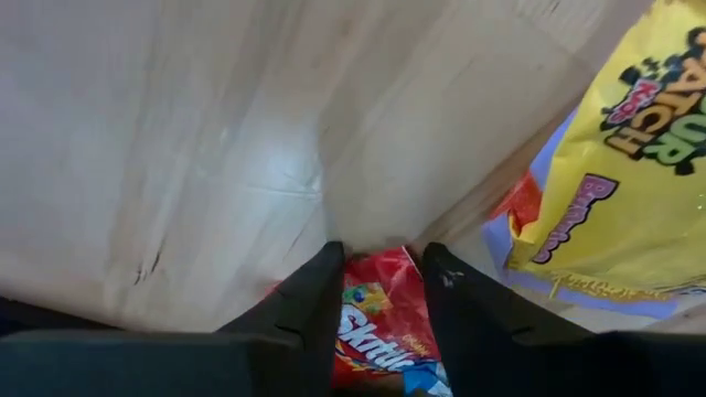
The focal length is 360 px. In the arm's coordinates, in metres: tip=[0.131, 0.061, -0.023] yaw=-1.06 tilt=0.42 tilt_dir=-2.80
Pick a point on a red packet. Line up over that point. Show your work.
Red packet: at (373, 296)
Going straight down, the gripper lands at: (388, 263)
Gap right in the picture ~ -0.004 m
Gap up in the picture ~ -0.003 m
Picture right, in the arm's axes = (cos(yaw), sin(yaw)) = (cos(-1.06), sin(-1.06)) = (0.489, -0.872)
Picture up, in the arm's axes = (-sin(yaw), cos(yaw)) = (0.872, 0.489)
Move = gap right * picture right + gap up * picture up = -0.004 * (0.489, -0.872) + (-0.003) * (0.872, 0.489) = (-0.005, 0.002) m
New position = tip + move = (0.131, 0.061) + (-0.005, 0.002) = (0.126, 0.063) m
Distance to move = sqrt((-0.005)**2 + 0.002**2) = 0.005 m
Lined up before moving (within 0.02 m)? 0.005 < 0.02, so yes
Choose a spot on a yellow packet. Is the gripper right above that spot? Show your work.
Yellow packet: at (618, 164)
Going straight down, the gripper lands at: (388, 263)
Gap right in the picture ~ 0.035 m
Gap up in the picture ~ 0.053 m
Picture right, in the arm's axes = (cos(yaw), sin(yaw)) = (cos(-1.06), sin(-1.06)) = (0.489, -0.872)
Picture up, in the arm's axes = (-sin(yaw), cos(yaw)) = (0.872, 0.489)
Move = gap right * picture right + gap up * picture up = 0.035 * (0.489, -0.872) + 0.053 * (0.872, 0.489) = (0.063, -0.005) m
New position = tip + move = (0.131, 0.061) + (0.063, -0.005) = (0.194, 0.056) m
Distance to move = sqrt(0.063**2 + (-0.005)**2) = 0.063 m
Lined up (within 0.02 m)? 0.063 >= 0.02, so no
